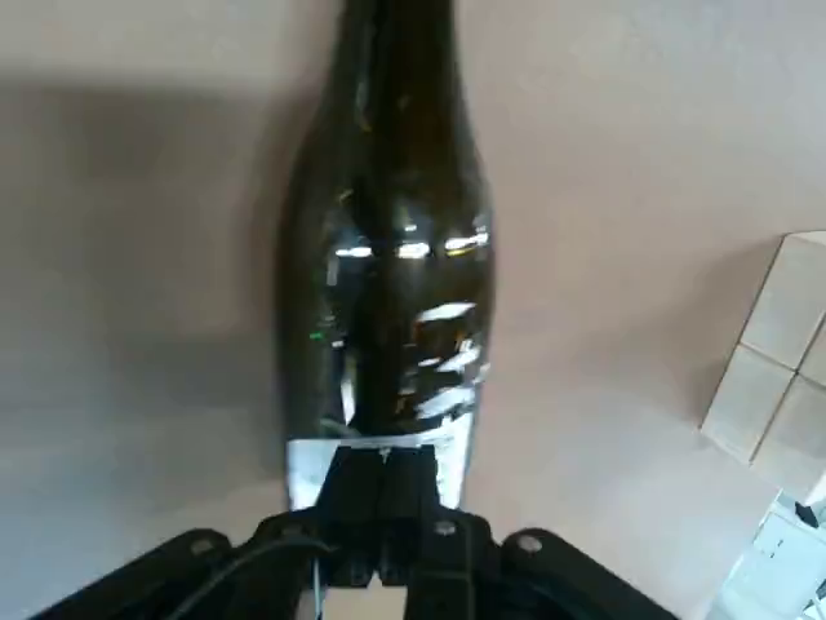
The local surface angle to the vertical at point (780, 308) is 1 degree.
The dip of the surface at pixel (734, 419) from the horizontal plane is 90 degrees.
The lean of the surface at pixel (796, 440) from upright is 1 degree.
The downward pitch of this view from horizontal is 52 degrees.
